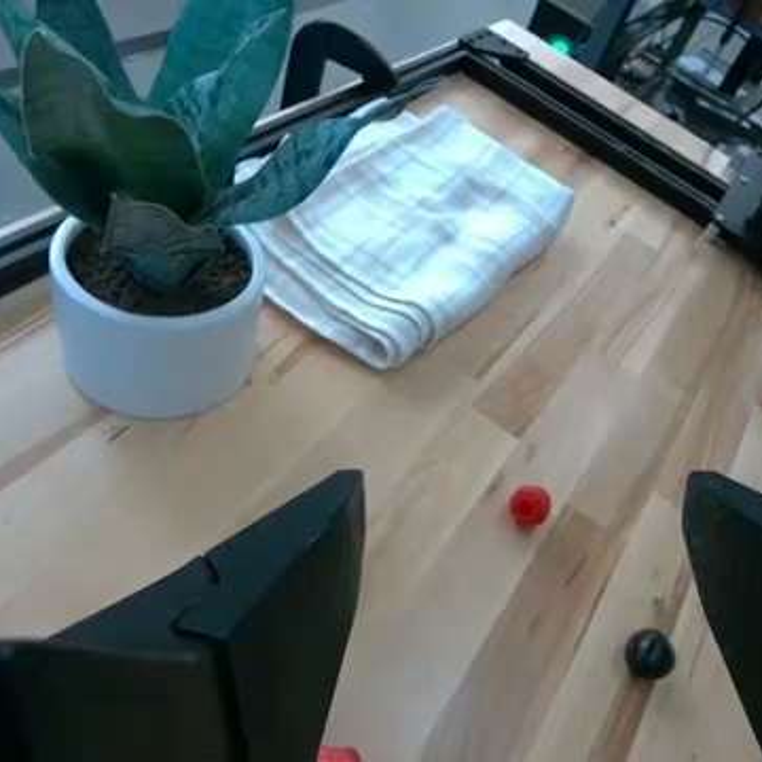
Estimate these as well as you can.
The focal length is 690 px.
[request] Shifting the gripper to the camera's left: is that moving closer to the potted plant at <125, 155>?
[reply] yes
[request] Swinging the camera right or left: which one points it more away from the potted plant at <125, 155>?
[reply] right
